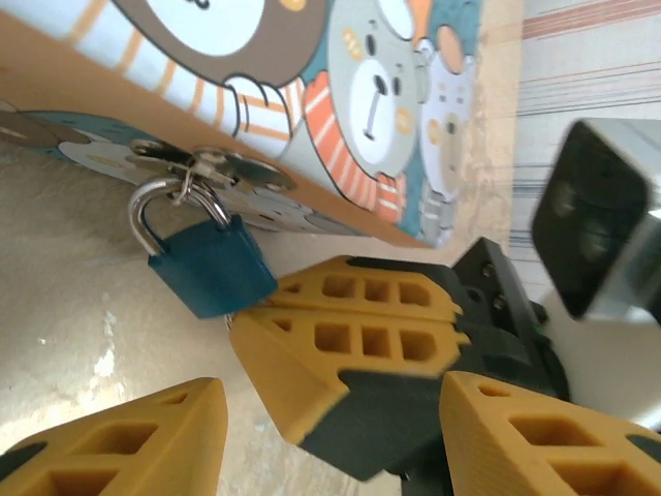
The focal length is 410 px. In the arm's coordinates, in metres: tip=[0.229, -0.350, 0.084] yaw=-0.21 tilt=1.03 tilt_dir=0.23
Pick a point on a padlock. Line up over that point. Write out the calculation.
Padlock: at (212, 264)
Going straight down, the gripper lands at: (156, 343)
Error right in the image ≈ -0.012 m, ignoring height (the point only appears right of the landing spot because of the viewpoint)
Error up in the image ≈ 0.030 m
Image right, in the arm's axes = (cos(yaw), sin(yaw)) = (cos(-0.21), sin(-0.21)) = (0.978, -0.208)
Image up, in the arm's axes = (-sin(yaw), cos(yaw)) = (0.208, 0.978)
Move = error right * image right + error up * image up = -0.012 * (0.978, -0.208) + 0.030 * (0.208, 0.978) = (-0.005, 0.032) m
New position = tip + move = (0.229, -0.350) + (-0.005, 0.032) = (0.224, -0.318) m
Distance to move = sqrt((-0.005)^2 + 0.032^2) = 0.032 m
Lined up to begin with (within 0.02 m)? 0.032 >= 0.02, so no
